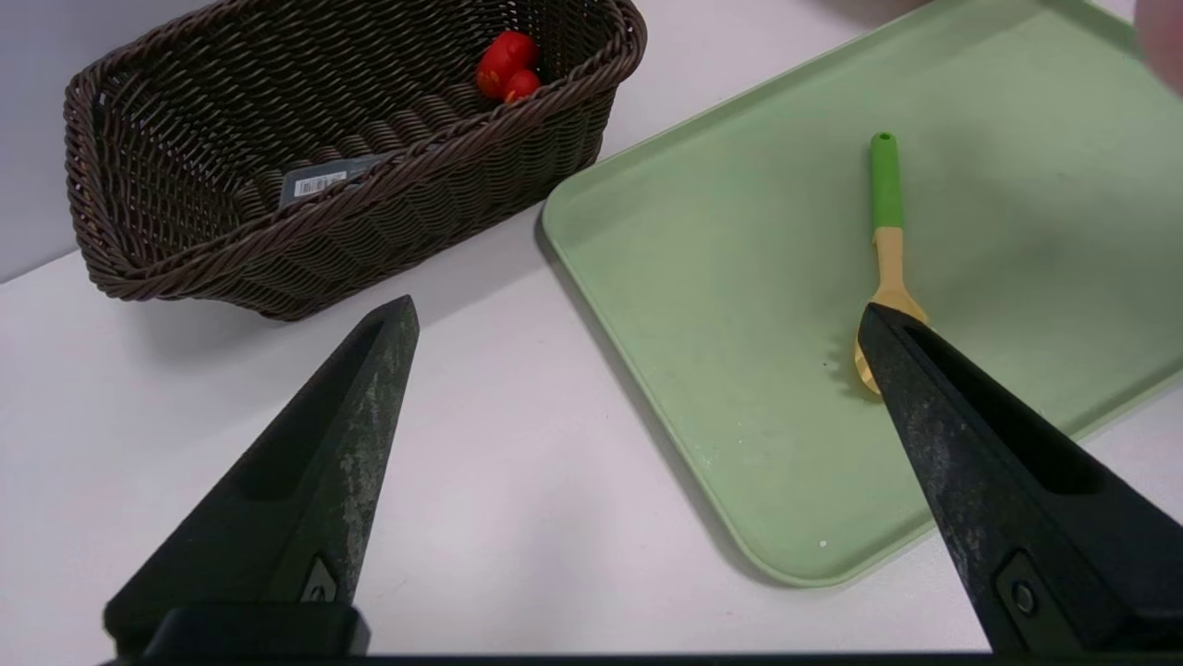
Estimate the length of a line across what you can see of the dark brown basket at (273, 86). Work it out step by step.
Physical size ≈ 28.2 cm
Edges: (67, 160), (594, 160)
Size in pixels = 594 - 67 = 527 px
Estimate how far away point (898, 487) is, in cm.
26.6
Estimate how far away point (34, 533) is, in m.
0.325
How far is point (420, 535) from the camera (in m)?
0.291
